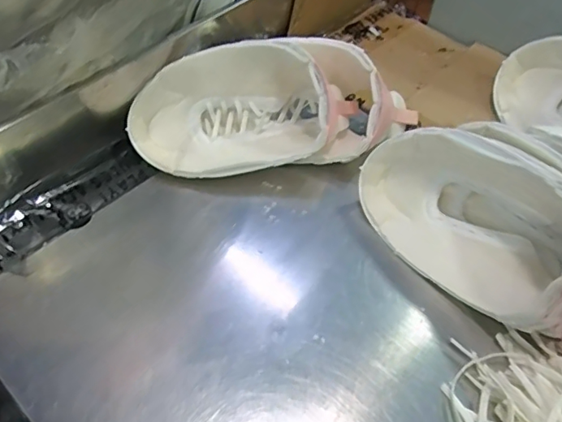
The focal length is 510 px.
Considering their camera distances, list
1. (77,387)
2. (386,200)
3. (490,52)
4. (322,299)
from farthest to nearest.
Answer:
(490,52), (386,200), (322,299), (77,387)

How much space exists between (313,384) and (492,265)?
0.203m

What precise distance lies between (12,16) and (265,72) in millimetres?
267

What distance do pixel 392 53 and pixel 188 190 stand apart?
372 millimetres

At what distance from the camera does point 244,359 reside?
43.5 cm

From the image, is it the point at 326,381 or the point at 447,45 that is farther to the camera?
the point at 447,45

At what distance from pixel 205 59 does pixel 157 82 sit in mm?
58

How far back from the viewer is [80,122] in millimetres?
521

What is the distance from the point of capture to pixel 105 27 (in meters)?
0.476

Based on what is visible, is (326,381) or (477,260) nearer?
(326,381)

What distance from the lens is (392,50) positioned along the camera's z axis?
2.398 ft

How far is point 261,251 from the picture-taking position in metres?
0.506

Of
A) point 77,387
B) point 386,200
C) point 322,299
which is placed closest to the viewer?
point 77,387

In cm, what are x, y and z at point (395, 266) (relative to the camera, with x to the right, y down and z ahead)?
(11.2, 5.5, 49.7)

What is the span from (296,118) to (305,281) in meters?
0.224

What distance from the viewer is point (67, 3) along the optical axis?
1.446ft

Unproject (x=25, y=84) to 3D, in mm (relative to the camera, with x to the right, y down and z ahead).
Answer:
(-226, -112, 447)

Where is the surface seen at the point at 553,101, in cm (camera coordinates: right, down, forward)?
(33.6, -13.5, 62.4)

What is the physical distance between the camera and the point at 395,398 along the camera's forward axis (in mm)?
423

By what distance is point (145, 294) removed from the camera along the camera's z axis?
48.0 cm

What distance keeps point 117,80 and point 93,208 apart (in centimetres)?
13.6

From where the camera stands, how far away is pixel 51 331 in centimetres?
45.2

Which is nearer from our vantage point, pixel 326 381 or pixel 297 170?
pixel 326 381
